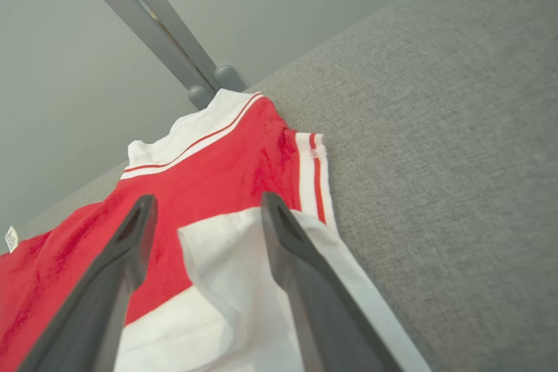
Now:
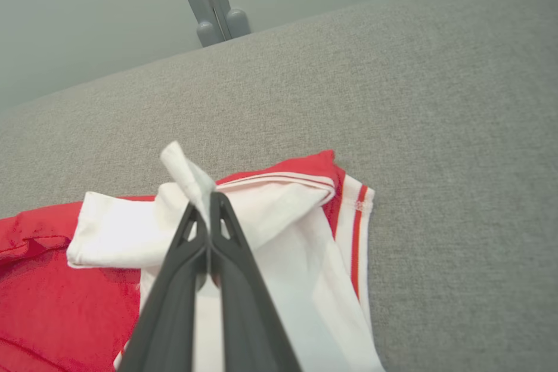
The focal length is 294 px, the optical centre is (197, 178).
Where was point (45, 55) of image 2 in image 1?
[51, 160]
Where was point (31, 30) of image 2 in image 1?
[32, 141]
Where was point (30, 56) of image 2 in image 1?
[38, 165]
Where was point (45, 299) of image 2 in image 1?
out of view
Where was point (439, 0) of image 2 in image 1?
out of view
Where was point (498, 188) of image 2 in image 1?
out of view
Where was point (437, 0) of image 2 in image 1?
out of view
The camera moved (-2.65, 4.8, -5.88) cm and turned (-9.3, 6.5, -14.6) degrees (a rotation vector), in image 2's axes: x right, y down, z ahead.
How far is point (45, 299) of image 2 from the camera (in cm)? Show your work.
In image 1: out of view, so can't triangulate
Estimated depth ~ 22.7 cm
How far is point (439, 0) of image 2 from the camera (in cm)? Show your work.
In image 1: out of view, so can't triangulate
Estimated depth ~ 24.6 cm
